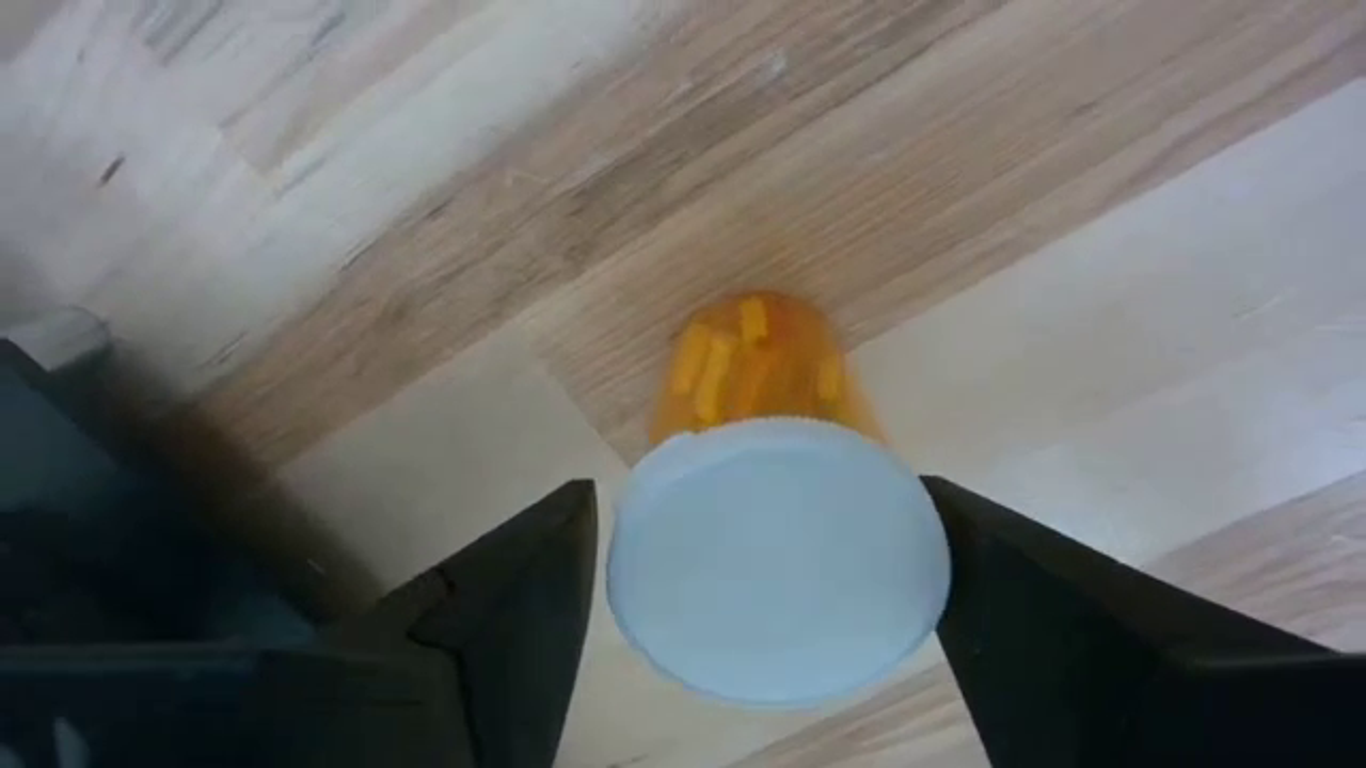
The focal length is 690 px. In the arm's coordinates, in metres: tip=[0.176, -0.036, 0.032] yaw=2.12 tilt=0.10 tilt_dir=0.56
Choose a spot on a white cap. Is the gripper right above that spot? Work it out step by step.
White cap: pixel (780, 555)
Going straight down, the gripper lands at: (753, 511)
Error right in the image: about 0.001 m
Error up in the image: about 0.009 m, ignoring height (the point only appears below the landing spot because of the viewpoint)
Image right, in the arm's axes = (cos(yaw), sin(yaw)) = (cos(2.12), sin(2.12)) = (-0.522, 0.853)
Image up, in the arm's axes = (-sin(yaw), cos(yaw)) = (-0.853, -0.522)
Move = error right * image right + error up * image up = 0.001 * (-0.522, 0.853) + 0.009 * (-0.853, -0.522) = (-0.008, -0.004) m
Goal = tip + move = (0.176, -0.036) + (-0.008, -0.004) = (0.168, -0.040) m
Length of the move = sqrt((-0.008)^2 + (-0.004)^2) = 0.009 m
Lined up (within 0.02 m)? 0.009 < 0.02, so yes
